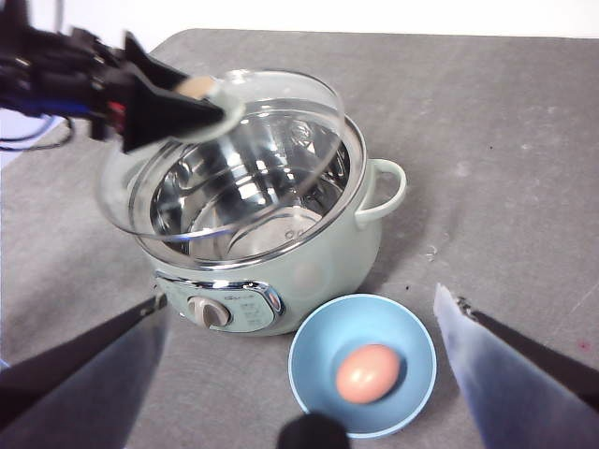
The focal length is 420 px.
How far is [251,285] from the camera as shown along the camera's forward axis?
34.8 cm

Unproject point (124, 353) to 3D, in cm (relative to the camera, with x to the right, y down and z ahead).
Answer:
(-4.3, 3.1, 10.0)

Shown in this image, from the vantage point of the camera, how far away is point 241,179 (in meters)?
0.50

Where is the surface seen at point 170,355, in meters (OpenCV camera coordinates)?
(-0.144, 0.141, 0.449)

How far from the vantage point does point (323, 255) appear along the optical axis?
14.11 inches

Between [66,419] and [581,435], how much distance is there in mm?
96

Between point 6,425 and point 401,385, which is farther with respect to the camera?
point 401,385

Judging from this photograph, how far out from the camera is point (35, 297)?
21.54 inches

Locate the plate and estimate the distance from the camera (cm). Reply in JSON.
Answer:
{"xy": [309, 351], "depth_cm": 38.1}

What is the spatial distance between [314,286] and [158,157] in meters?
0.22

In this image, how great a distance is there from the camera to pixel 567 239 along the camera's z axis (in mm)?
437

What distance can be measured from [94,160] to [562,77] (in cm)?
75.4

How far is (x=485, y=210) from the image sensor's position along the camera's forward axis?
48.6 centimetres

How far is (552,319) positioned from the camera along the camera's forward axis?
0.39 m

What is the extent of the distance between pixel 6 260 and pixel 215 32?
2.215 ft

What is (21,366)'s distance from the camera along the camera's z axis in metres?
0.08

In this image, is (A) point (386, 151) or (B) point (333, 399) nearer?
(B) point (333, 399)

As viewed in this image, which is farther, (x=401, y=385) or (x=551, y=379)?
(x=401, y=385)

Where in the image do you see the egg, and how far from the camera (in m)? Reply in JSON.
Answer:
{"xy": [367, 373], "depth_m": 0.354}
